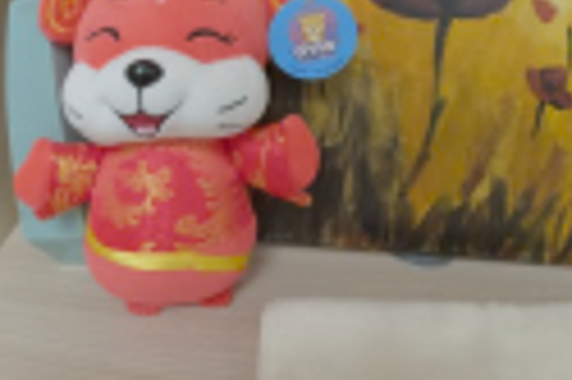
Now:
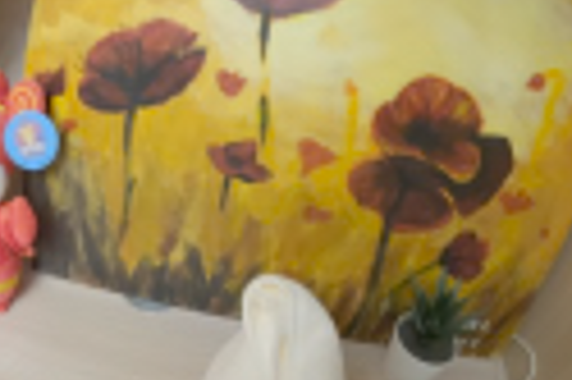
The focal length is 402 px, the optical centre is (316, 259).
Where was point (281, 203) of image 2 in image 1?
out of view
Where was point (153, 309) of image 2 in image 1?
[431, 265]
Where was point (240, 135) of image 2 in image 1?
[554, 61]
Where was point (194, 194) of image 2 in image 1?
[509, 120]
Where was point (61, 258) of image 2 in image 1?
[308, 217]
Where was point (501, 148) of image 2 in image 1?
out of view
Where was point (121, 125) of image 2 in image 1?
[431, 36]
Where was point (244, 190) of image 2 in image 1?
[555, 116]
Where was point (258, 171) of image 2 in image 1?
[566, 98]
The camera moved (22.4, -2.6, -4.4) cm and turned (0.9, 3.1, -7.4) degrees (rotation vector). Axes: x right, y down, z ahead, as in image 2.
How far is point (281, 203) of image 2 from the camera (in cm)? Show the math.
Same point in image 1: out of view, so can't triangulate
Estimated depth ≈ 29.8 cm
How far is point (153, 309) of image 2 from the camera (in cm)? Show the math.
Same point in image 1: (431, 265)
Lens distortion: too large to triangulate
Estimated depth ≈ 34.5 cm
